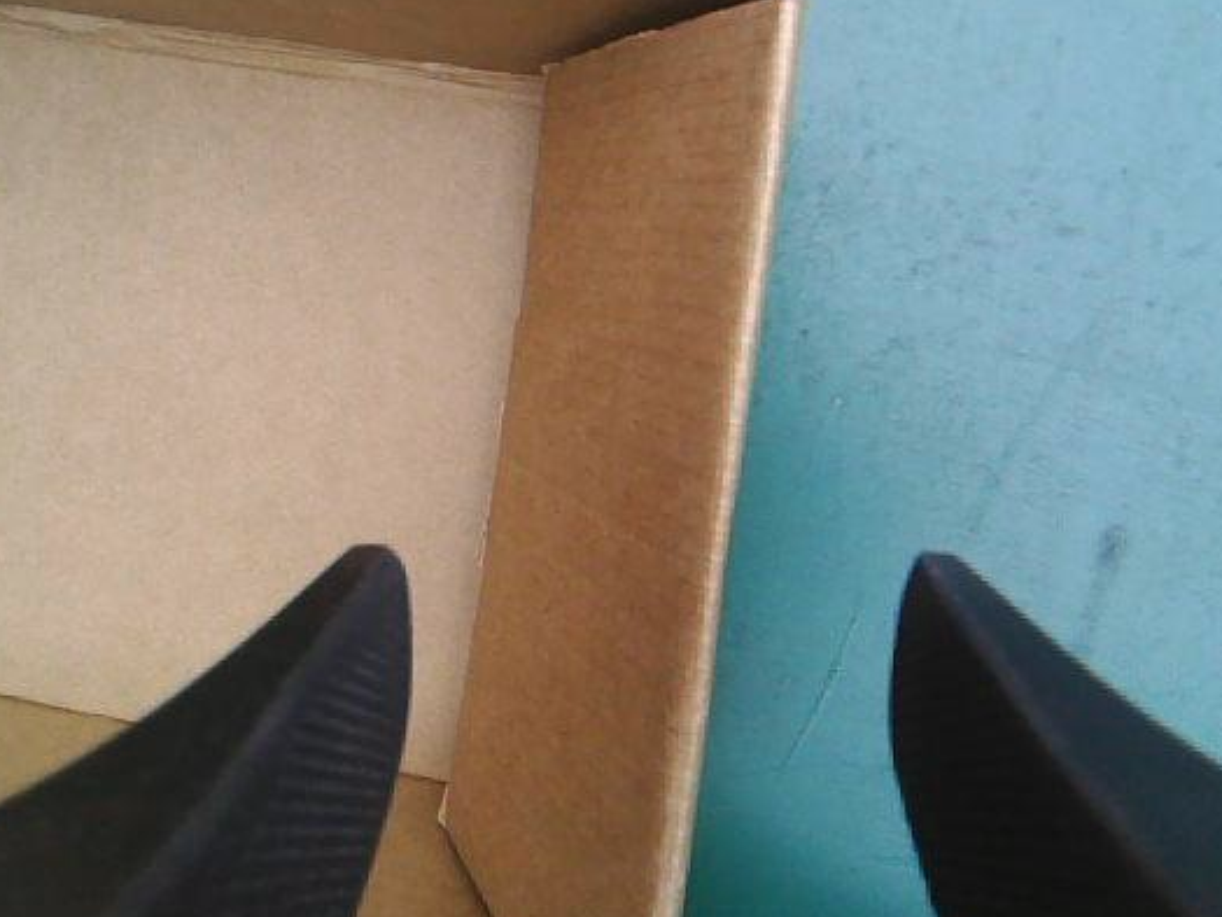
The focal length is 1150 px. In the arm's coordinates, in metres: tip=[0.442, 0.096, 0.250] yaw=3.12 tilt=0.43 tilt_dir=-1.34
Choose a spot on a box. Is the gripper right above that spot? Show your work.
Box: at (332, 208)
Going straight down, the gripper lands at: (684, 561)
Offset right in the image ≈ -0.096 m
Offset up in the image ≈ 0.069 m
Image right, in the arm's axes = (cos(yaw), sin(yaw)) = (cos(3.12), sin(3.12)) = (-1.000, 0.022)
Image up, in the arm's axes = (-sin(yaw), cos(yaw)) = (-0.022, -1.000)
Move = offset right * image right + offset up * image up = -0.096 * (-1.000, 0.022) + 0.069 * (-0.022, -1.000) = (0.094, -0.071) m
New position = tip + move = (0.442, 0.096) + (0.094, -0.071) = (0.536, 0.025) m
Length of the move = sqrt(0.094^2 + (-0.071)^2) = 0.118 m
Lined up (within 0.02 m)? 0.118 >= 0.02, so no
